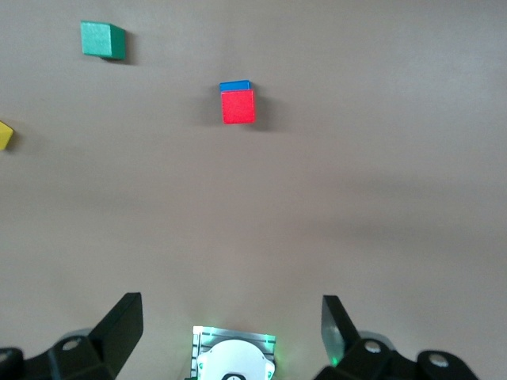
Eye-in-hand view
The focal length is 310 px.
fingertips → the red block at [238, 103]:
0.366 m
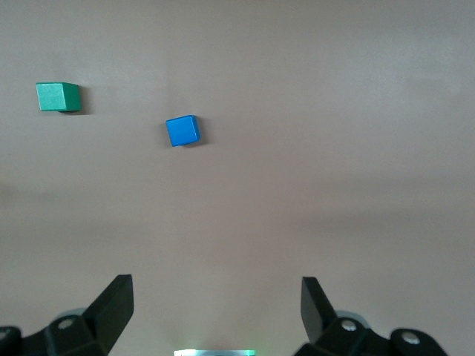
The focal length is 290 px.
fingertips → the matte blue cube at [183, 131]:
0.404 m
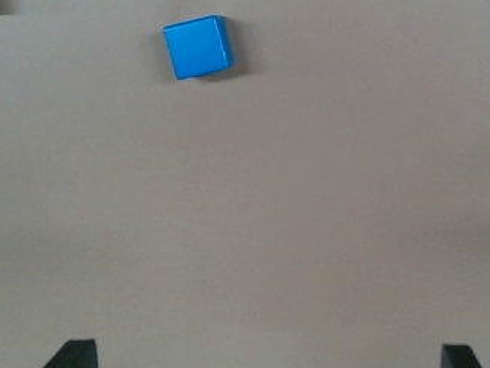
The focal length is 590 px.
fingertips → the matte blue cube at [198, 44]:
0.406 m
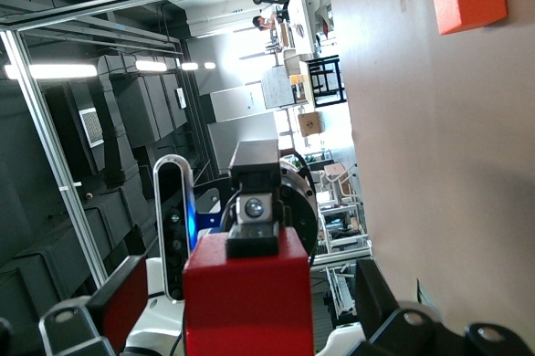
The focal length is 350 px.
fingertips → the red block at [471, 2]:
0.342 m
